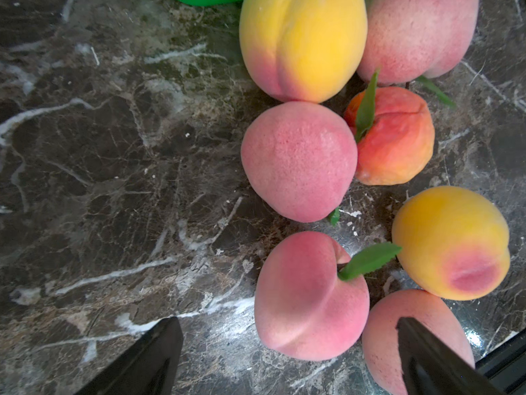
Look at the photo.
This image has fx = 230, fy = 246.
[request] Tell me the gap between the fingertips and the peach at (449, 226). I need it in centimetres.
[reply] I estimate 12.9 cm.
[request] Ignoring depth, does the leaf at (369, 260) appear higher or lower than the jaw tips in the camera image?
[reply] The leaf at (369, 260) is higher in the camera image.
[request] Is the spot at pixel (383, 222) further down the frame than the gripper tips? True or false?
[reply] False.
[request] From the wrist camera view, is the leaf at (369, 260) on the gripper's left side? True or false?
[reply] False
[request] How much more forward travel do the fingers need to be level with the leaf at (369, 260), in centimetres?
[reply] 4.3 cm or so.
